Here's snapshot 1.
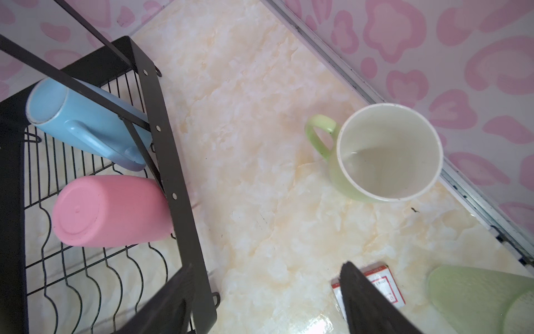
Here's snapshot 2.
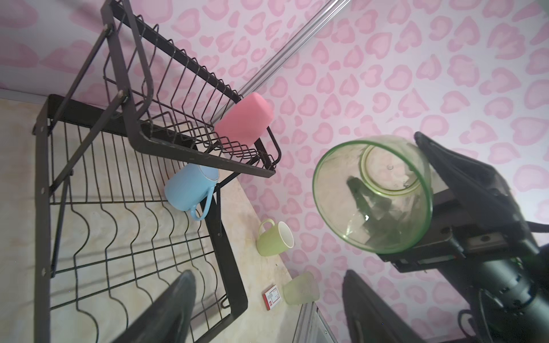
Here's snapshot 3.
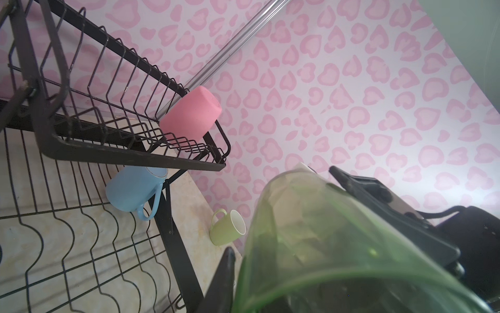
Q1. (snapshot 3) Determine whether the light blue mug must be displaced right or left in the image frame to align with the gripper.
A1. right

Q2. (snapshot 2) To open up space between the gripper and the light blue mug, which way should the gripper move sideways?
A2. right

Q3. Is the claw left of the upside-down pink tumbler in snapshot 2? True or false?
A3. false

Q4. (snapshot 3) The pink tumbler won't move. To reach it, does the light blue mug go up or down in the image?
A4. up

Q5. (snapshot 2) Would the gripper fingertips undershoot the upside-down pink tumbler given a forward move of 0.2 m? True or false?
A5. true

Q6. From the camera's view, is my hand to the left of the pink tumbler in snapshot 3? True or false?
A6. false

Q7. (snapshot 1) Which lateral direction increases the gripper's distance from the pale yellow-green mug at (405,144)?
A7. left

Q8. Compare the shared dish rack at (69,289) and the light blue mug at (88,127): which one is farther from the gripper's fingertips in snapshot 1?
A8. the shared dish rack

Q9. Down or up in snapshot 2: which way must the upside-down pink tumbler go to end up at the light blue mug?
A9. down

